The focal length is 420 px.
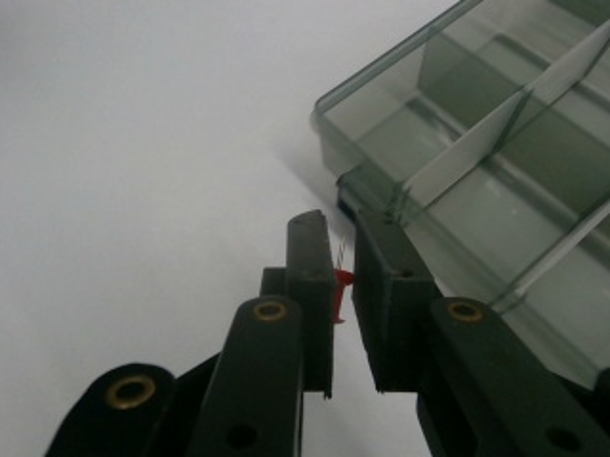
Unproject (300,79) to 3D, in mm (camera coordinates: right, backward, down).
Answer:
(-3, -218, -79)

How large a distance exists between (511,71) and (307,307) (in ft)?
0.631

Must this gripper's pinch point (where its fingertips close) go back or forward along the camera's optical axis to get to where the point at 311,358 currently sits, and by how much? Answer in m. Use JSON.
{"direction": "back", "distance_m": 0.034}

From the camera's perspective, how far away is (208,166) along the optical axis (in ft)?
0.660

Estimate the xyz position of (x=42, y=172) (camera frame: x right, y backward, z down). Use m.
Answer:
(-0.134, -0.208, -0.029)

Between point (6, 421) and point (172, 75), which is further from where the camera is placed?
point (172, 75)

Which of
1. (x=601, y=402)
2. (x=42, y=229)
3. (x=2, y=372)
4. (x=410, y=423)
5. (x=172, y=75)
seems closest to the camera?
(x=601, y=402)

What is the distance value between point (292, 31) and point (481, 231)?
151 mm

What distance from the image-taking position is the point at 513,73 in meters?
0.209

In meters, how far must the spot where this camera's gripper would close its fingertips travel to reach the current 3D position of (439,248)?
0.049

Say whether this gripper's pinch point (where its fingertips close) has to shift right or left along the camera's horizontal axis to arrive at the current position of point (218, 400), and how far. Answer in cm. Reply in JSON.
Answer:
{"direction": "left", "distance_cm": 1.9}

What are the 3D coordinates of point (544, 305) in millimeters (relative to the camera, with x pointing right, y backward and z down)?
(93, -161, 30)

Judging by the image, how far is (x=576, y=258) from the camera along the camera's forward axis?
0.166 m

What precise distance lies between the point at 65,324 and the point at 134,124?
0.105 metres

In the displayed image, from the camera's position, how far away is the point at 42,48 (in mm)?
245

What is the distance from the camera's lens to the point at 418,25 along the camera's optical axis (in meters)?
0.228

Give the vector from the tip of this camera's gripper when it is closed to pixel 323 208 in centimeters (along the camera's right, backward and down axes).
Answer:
(0.1, -7.4, -1.8)

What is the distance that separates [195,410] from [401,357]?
0.123 ft

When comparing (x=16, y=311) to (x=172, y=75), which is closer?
(x=16, y=311)

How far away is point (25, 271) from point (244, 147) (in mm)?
116

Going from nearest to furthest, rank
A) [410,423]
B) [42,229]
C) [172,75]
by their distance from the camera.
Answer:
[410,423] → [42,229] → [172,75]

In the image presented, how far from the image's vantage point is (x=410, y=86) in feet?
0.652

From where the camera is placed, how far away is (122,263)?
0.184 metres

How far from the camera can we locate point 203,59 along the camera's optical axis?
0.755 feet

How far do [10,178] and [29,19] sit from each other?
118 millimetres

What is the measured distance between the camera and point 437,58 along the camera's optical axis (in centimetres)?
17.9
